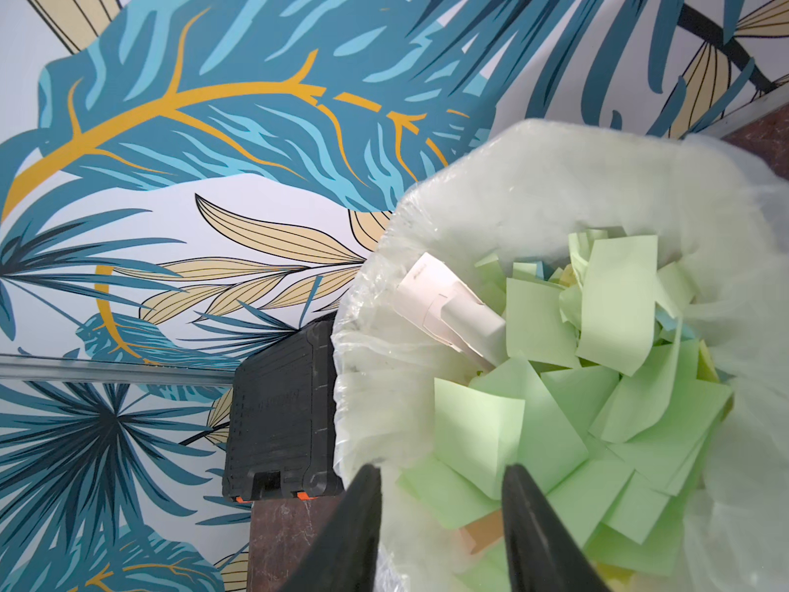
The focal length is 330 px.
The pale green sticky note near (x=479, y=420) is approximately 5.4 cm in width.
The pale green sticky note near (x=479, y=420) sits 19.8 cm from the camera.
